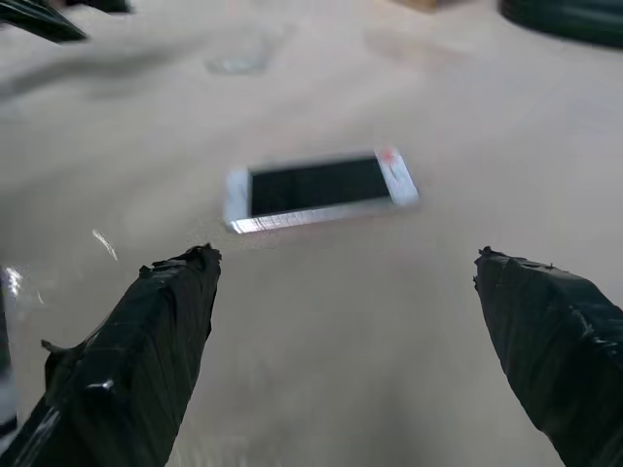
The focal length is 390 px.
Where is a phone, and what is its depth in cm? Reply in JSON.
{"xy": [320, 190], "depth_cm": 24.7}
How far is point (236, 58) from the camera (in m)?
0.41
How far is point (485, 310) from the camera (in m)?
0.10
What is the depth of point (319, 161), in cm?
26.7
